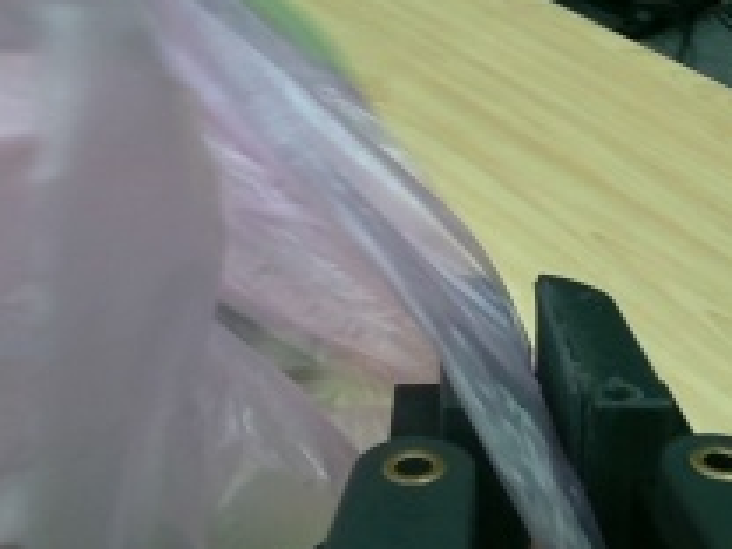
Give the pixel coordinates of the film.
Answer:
(487,374)

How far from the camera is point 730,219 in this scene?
16.03 inches

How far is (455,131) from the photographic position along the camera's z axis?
47.3 cm

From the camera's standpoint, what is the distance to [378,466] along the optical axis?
7.0 cm

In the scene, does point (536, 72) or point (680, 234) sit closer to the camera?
point (680, 234)

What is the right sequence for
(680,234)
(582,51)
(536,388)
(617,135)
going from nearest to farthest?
(536,388)
(680,234)
(617,135)
(582,51)

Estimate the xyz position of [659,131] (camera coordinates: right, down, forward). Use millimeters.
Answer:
(185, -90, 465)

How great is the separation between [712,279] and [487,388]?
1.094ft

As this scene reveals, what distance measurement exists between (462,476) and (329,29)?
53.6 cm

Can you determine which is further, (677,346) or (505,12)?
(505,12)

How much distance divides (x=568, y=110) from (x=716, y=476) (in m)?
0.449

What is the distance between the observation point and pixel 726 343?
13.78 inches

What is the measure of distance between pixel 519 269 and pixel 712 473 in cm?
33.2

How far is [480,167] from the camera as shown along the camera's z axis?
0.449 metres

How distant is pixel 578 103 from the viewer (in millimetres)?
488

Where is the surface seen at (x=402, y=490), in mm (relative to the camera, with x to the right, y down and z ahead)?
(3, 19, 67)

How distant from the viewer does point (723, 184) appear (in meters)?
0.427

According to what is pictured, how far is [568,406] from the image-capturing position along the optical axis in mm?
81
